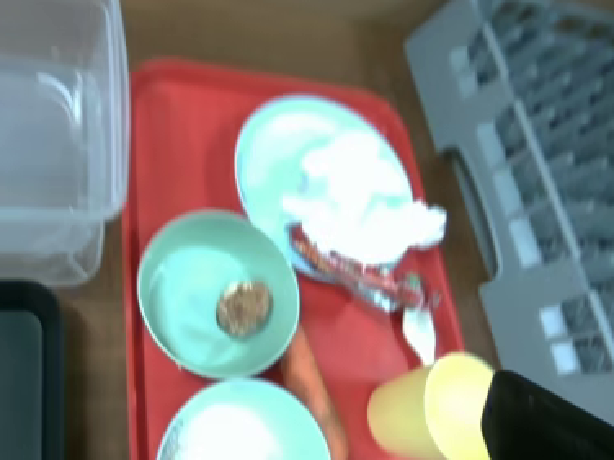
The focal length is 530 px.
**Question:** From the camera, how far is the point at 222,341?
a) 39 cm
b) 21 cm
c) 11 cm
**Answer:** a)

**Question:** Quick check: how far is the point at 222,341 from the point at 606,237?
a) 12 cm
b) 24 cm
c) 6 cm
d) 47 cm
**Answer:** d)

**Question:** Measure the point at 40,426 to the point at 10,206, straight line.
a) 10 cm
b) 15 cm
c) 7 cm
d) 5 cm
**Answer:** b)

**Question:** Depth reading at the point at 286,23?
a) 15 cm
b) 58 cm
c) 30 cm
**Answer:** b)

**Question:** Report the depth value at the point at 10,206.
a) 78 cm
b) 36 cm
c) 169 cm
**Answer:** b)

